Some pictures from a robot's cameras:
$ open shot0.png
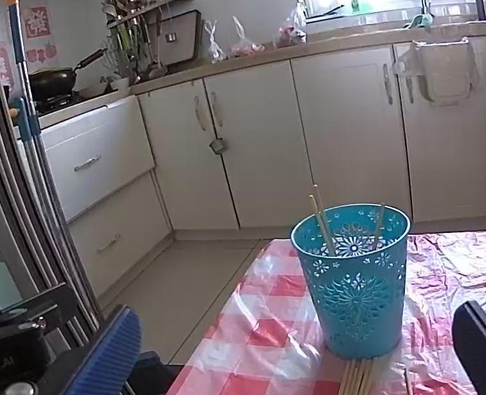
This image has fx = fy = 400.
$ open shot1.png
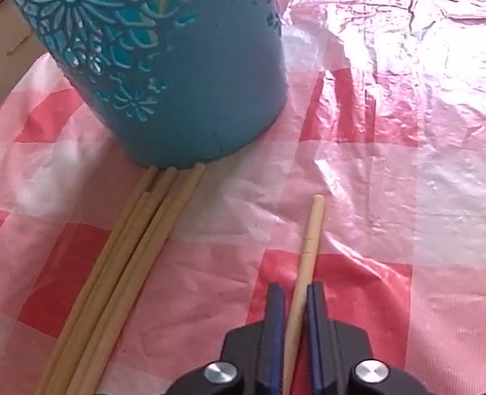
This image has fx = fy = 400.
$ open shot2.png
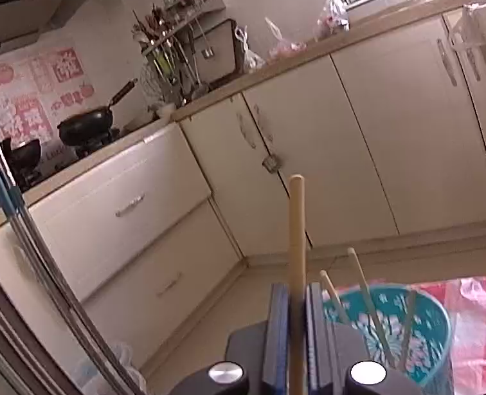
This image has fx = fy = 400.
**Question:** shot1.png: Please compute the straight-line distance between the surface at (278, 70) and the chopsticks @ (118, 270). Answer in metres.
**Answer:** 0.11 m

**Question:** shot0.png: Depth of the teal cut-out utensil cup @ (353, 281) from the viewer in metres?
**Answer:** 0.38 m

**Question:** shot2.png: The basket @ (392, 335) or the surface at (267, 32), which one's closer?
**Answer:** the basket @ (392, 335)

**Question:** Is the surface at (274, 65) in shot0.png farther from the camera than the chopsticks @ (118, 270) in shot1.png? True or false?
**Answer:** true

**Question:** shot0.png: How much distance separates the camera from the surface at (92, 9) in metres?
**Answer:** 2.03 m

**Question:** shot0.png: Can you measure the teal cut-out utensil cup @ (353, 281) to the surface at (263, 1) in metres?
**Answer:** 1.77 m

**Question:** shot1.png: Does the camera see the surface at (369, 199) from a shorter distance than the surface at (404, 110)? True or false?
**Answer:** true

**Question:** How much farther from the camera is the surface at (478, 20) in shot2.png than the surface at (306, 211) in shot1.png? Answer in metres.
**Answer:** 0.59 m

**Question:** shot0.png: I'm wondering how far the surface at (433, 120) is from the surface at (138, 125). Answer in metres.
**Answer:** 1.19 m

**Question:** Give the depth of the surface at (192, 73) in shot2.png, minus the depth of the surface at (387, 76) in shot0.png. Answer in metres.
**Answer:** 0.69 m

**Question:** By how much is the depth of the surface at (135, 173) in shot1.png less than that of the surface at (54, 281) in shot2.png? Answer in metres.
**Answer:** 0.45 m

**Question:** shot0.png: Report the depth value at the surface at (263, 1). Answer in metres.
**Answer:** 1.80 m

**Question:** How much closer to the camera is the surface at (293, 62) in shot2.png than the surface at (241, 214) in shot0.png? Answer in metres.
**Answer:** 0.49 m

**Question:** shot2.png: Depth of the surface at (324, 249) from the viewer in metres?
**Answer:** 1.51 m

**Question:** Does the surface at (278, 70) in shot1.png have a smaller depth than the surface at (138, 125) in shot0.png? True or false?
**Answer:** true

